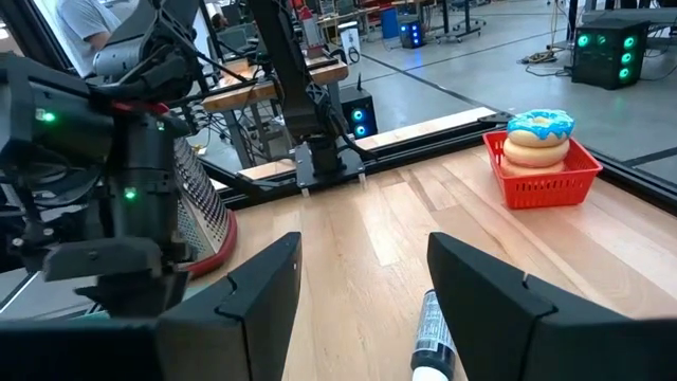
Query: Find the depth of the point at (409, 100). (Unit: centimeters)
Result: ~344cm
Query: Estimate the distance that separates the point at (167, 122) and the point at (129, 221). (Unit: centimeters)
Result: ~9cm
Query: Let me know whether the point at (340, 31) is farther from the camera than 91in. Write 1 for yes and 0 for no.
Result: 1
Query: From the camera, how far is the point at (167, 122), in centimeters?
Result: ~28cm
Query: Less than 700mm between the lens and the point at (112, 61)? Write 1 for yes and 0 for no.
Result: 1
